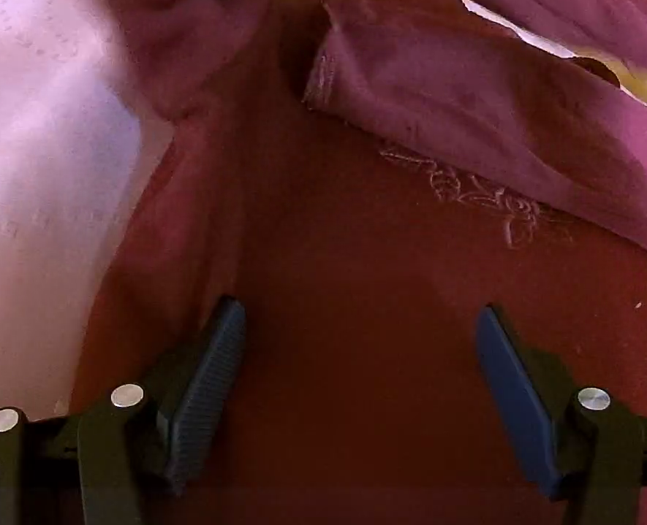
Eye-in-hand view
please estimate depth for the point at (30, 17)
I need it in cm.
14.1 cm.
Depth of the point at (153, 196) from the viewer (cm)?
11.7 cm.
How much extra depth does the point at (497, 229) have over the point at (560, 457) (cm)?
10.3 cm.
What's the distance from my viewpoint to the point at (524, 142) (cm)?
18.3 cm.
From where the camera is, is the point at (554, 506) the more distant one compared to the point at (371, 165)? Reply YES or NO.
NO.
